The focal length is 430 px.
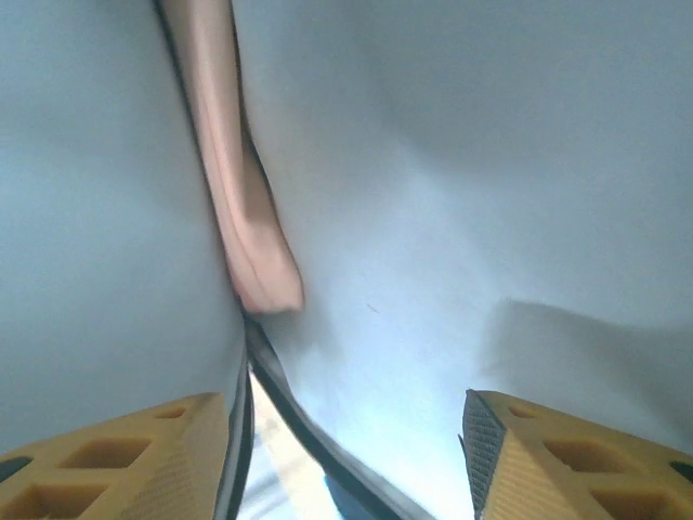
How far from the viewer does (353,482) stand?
203mm

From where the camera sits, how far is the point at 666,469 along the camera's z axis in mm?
61

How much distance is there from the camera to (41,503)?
0.06 meters

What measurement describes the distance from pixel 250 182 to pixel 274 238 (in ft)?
0.08

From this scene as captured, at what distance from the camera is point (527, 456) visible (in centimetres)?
6.5

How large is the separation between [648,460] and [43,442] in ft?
0.31

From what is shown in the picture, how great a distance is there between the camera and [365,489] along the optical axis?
0.20 metres

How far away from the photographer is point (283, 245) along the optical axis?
0.568 ft

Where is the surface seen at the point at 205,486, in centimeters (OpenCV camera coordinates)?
(-2.7, 4.4, 8.2)

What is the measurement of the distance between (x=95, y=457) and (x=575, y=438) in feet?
0.27

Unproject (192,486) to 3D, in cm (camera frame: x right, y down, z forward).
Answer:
(-2.7, 4.1, 7.5)

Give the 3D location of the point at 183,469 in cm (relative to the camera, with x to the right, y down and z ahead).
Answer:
(-2.7, 3.6, 7.2)

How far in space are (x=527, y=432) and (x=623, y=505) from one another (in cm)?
1.5

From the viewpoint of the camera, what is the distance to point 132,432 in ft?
0.24

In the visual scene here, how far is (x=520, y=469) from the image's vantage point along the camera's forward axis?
0.220 ft

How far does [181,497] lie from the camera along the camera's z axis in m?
0.07

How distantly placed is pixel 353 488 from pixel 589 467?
0.15m
